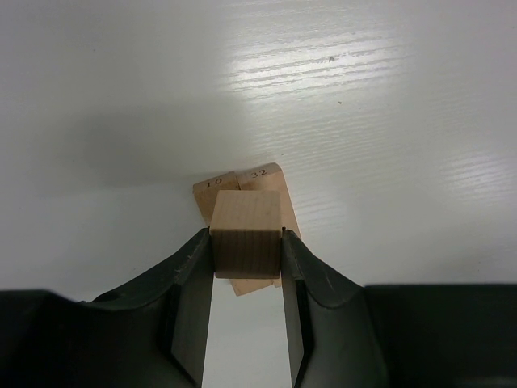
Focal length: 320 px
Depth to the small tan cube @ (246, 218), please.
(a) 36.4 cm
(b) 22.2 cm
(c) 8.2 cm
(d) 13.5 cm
d
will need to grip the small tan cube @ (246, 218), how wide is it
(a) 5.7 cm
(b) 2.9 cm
b
